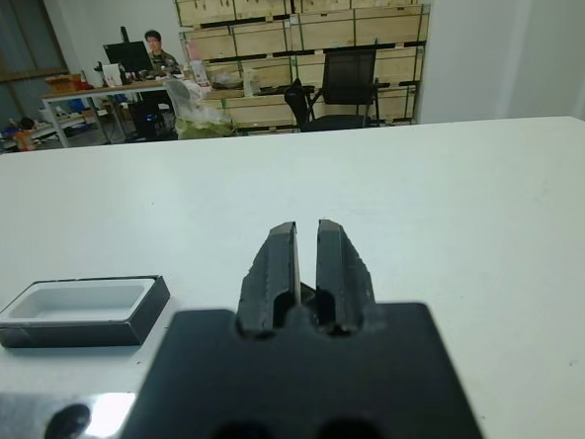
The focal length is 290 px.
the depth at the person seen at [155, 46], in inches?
That's 132.7 in.
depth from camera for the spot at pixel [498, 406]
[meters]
Approximately 0.131 m.
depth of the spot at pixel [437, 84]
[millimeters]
That's 1944 mm.
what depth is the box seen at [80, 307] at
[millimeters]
Estimated at 230 mm.
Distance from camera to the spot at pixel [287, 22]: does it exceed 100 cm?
Yes
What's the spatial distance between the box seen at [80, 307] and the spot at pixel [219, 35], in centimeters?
Close to 273.2 cm.
